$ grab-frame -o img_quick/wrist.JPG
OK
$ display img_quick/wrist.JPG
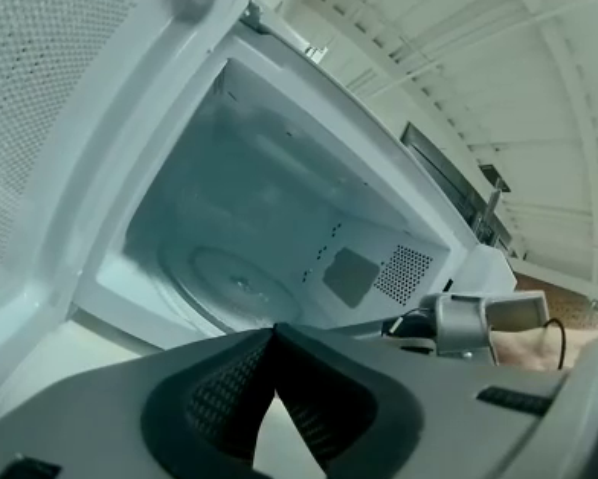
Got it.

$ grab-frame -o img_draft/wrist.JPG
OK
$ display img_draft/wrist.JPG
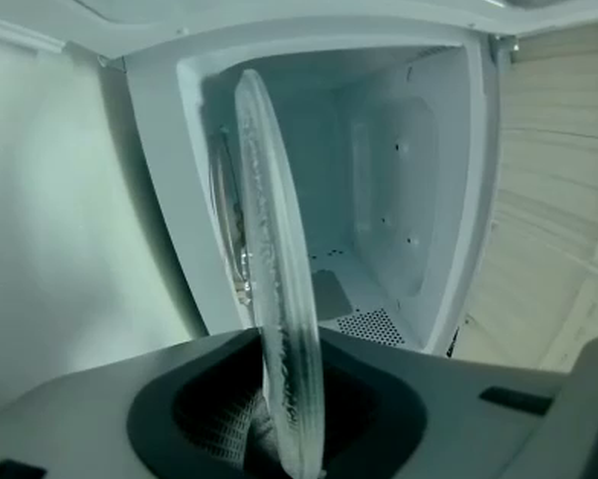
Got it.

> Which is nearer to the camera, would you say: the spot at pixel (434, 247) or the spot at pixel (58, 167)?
the spot at pixel (58, 167)
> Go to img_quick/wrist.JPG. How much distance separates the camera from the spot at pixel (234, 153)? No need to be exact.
36 cm
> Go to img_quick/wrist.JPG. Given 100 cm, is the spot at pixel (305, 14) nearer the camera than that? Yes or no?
no
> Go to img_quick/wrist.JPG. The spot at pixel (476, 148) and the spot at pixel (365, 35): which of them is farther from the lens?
the spot at pixel (476, 148)
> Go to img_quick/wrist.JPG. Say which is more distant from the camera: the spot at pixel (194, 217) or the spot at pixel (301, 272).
the spot at pixel (301, 272)
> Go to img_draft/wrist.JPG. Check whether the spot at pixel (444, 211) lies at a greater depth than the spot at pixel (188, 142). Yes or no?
yes
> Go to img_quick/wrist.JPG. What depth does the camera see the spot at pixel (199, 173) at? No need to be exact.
35 cm
